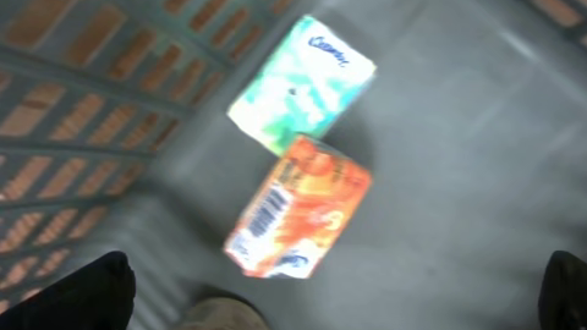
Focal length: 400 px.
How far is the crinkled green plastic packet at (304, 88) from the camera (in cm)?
22.2
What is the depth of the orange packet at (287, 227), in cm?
20.5
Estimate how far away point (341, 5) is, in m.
0.248
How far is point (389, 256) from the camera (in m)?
0.242
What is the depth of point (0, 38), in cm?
11.7
